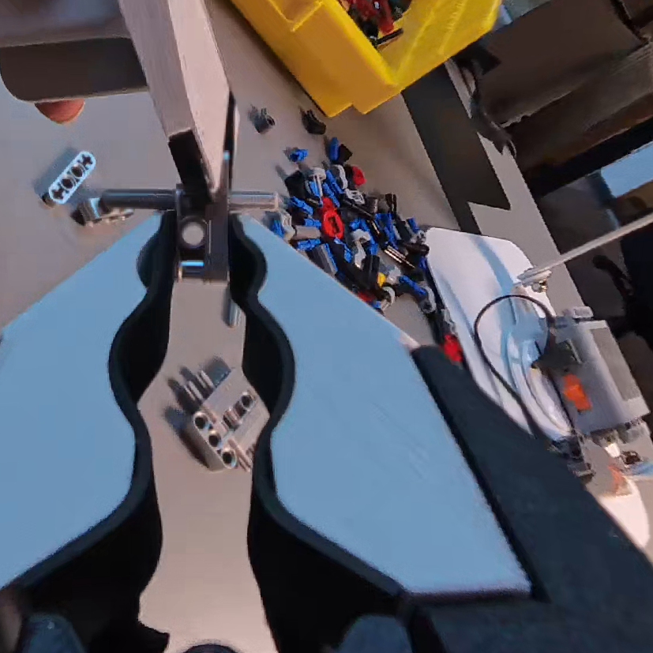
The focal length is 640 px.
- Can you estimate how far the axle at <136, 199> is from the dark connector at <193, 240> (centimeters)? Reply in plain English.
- A string stretched from the dark connector at <193, 240> to the axle at <136, 199> would measure 1.6 cm.
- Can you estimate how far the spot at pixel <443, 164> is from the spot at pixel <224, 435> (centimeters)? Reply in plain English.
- A string stretched from the spot at pixel <224, 435> to the spot at pixel <443, 164> would measure 34.4 cm.
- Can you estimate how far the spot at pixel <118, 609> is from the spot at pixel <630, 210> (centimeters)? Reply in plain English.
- A string stretched from the spot at pixel <630, 210> to the spot at pixel <118, 609> would measure 425.0 cm.
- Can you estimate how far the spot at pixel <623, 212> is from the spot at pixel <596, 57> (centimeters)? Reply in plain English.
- A string stretched from the spot at pixel <596, 57> to the spot at pixel <623, 212> would measure 173.4 cm.
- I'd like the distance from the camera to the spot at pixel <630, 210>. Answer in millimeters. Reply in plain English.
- Measured from the camera, the spot at pixel <630, 210> is 3918 mm away.
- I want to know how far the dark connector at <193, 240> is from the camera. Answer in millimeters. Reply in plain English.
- The depth of the dark connector at <193, 240> is 136 mm.
